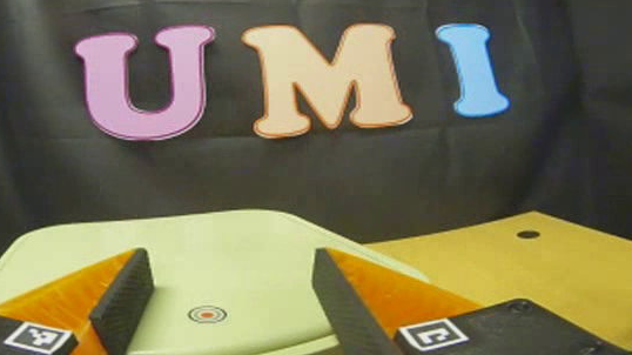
Which is nearer in depth, the point at x=120, y=156 or the point at x=501, y=42?
the point at x=120, y=156
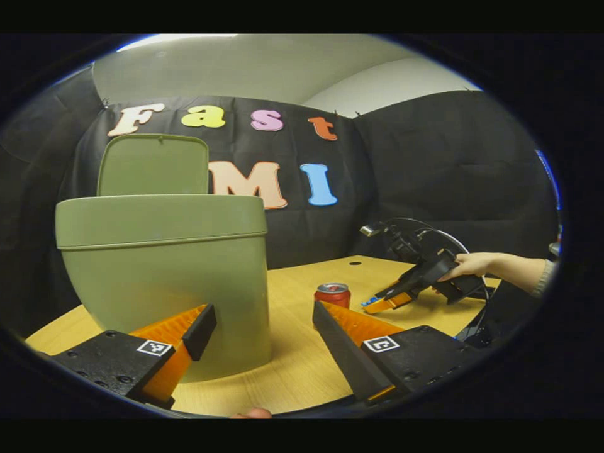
Which is nearer in depth, the point at x=270, y=370 or the point at x=110, y=255?
the point at x=110, y=255
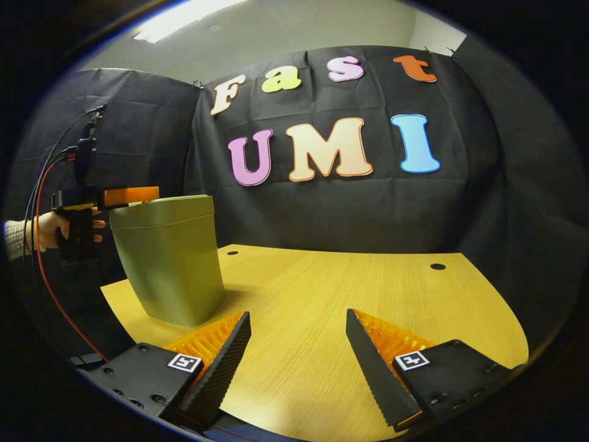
Which is nearer in depth, the point at x=378, y=315 or the point at x=178, y=344?
the point at x=178, y=344
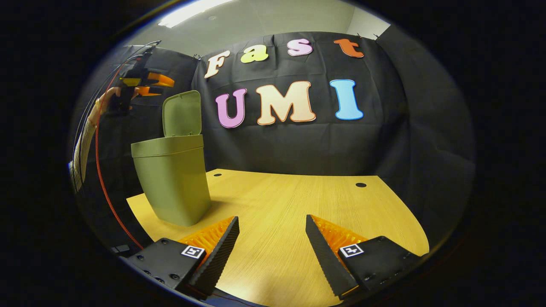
Which is nearer in depth, the point at x=175, y=144 or the point at x=181, y=129?
the point at x=175, y=144
